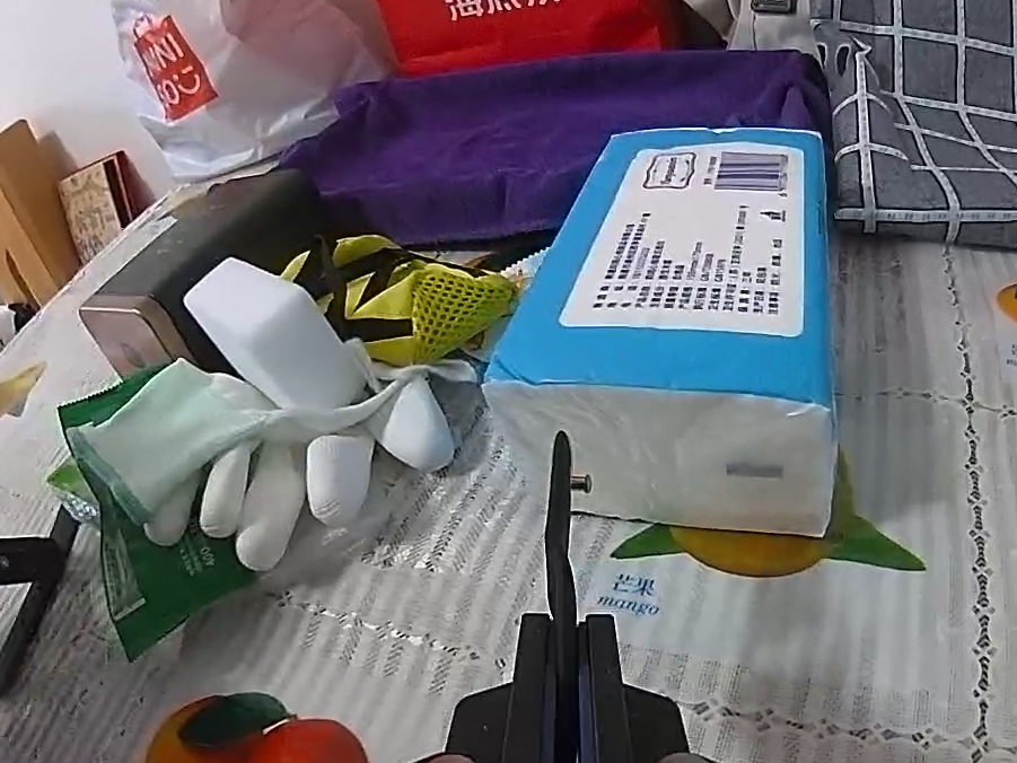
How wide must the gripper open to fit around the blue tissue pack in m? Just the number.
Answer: 0.086
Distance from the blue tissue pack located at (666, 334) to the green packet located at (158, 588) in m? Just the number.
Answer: 0.177
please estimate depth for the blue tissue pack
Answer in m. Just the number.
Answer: 0.172
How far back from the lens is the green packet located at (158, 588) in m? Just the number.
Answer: 0.197
